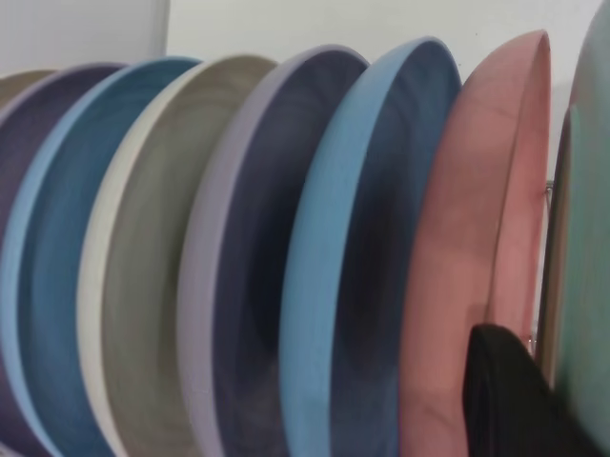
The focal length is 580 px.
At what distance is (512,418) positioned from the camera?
0.091 meters

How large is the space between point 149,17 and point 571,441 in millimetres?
391

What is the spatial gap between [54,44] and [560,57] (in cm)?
34.3

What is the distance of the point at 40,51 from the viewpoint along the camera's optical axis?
435 millimetres

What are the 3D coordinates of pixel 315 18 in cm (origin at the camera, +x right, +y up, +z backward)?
(0.2, 13.4, -36.2)

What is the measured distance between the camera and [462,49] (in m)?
0.335

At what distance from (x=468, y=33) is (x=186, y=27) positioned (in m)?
0.184

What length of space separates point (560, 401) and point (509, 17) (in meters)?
0.271

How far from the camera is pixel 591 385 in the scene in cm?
10.2

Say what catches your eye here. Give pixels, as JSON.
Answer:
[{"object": "green plate", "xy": [590, 287]}, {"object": "pink plate", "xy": [477, 248]}]

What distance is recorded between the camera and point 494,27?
0.327 metres

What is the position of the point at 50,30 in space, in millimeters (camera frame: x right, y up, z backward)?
(-191, 150, -430)

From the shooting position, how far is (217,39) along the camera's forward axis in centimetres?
38.5

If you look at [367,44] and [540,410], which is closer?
[540,410]

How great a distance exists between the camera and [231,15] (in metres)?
0.381

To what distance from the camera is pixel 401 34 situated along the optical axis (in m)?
0.346
